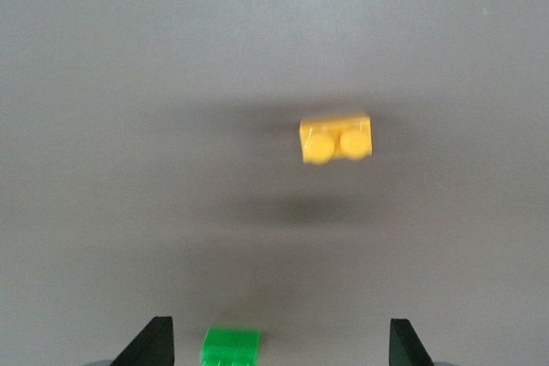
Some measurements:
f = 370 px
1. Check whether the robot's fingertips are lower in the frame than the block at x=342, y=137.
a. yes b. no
a
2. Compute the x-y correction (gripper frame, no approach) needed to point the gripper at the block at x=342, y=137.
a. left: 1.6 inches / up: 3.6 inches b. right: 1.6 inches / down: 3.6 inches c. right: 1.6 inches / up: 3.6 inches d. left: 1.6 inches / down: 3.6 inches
c
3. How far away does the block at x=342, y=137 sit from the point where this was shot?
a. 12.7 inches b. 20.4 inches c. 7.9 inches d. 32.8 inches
a
